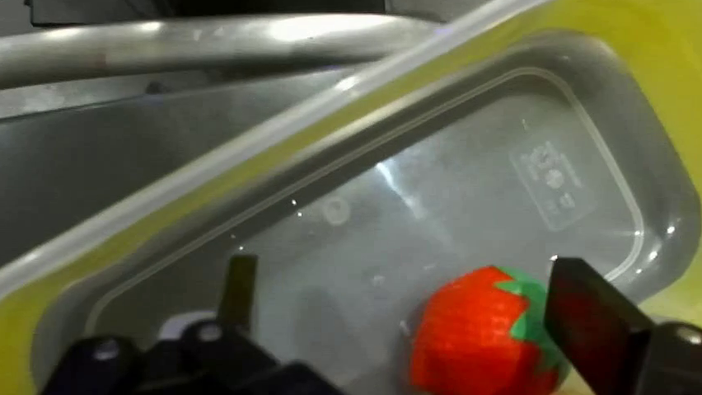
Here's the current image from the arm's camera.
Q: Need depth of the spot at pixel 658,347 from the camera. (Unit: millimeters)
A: ~118 mm
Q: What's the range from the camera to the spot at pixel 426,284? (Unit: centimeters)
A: ~21.3 cm
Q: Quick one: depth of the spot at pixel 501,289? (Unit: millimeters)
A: ~173 mm
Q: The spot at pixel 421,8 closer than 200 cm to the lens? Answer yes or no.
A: yes
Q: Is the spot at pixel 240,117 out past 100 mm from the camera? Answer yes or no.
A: yes
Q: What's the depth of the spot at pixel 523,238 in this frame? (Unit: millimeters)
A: ~220 mm
